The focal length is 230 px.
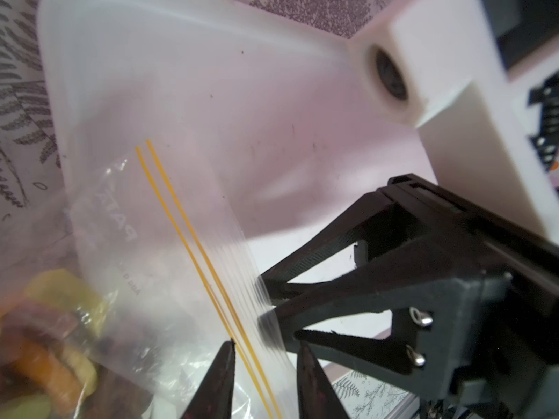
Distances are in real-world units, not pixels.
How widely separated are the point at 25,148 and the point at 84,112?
0.094 ft

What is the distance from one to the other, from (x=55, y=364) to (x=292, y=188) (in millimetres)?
156

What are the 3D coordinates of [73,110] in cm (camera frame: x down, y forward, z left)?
(-4.3, 10.4, 9.4)

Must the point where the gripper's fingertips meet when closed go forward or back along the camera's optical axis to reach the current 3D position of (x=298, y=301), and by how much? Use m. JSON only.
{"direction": "forward", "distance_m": 0.018}

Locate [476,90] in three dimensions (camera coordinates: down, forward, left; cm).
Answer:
(-3.1, 7.0, -5.5)

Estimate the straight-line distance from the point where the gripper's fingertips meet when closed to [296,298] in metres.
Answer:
0.027

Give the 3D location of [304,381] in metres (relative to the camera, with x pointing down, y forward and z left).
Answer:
(0.050, 0.071, -0.008)

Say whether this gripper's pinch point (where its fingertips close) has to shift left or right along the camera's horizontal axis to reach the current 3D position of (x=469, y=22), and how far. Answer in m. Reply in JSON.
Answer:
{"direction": "right", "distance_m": 0.054}

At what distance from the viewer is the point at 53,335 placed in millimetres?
101

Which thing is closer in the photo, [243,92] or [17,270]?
[17,270]

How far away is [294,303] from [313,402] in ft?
0.163

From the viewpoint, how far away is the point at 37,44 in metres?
0.099

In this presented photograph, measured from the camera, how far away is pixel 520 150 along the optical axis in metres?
0.075

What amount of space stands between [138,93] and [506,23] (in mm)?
143

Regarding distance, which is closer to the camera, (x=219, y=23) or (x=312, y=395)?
(x=312, y=395)

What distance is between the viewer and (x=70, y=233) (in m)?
0.109

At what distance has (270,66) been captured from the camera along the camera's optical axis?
0.521 ft

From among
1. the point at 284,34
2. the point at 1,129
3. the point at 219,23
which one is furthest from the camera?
the point at 284,34

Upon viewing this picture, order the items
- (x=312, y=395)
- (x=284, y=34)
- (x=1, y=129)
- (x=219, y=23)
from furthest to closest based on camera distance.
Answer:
(x=284, y=34), (x=219, y=23), (x=1, y=129), (x=312, y=395)

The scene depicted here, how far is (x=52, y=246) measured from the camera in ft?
0.348

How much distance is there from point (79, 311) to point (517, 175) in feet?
0.617

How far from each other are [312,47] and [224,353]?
0.626 ft

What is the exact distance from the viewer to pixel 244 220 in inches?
6.15

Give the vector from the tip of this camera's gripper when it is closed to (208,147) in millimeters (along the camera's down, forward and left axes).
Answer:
(-88, 46, 38)

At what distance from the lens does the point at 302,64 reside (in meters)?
0.173

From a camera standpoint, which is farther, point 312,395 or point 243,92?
point 243,92

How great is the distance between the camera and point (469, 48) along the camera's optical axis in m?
0.067
